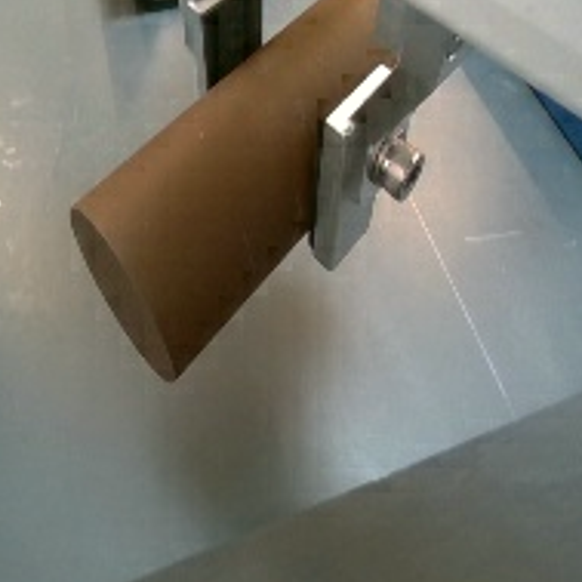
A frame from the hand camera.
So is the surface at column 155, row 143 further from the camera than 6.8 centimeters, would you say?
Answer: Yep
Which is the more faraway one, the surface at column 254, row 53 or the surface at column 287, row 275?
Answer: surface at column 287, row 275
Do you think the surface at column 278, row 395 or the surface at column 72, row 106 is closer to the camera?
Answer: surface at column 278, row 395
